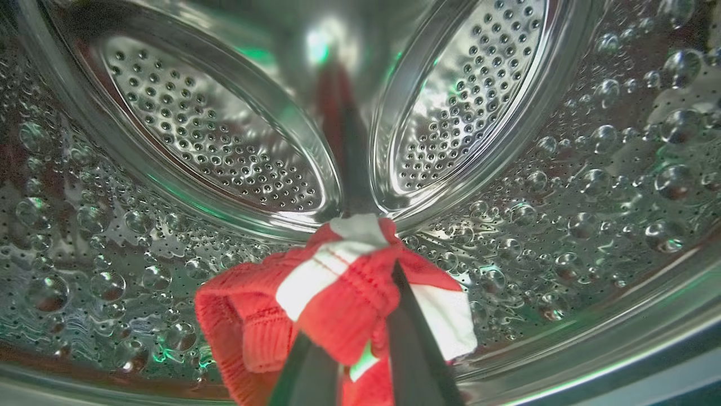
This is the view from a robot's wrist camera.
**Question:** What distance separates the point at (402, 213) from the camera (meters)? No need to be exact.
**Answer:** 0.37

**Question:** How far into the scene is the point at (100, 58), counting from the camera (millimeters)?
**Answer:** 220

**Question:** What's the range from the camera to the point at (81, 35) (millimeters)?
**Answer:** 209

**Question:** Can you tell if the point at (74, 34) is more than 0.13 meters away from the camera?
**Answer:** Yes.

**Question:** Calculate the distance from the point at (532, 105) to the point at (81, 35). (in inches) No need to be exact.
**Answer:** 16

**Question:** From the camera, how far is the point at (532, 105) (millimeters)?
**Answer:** 264

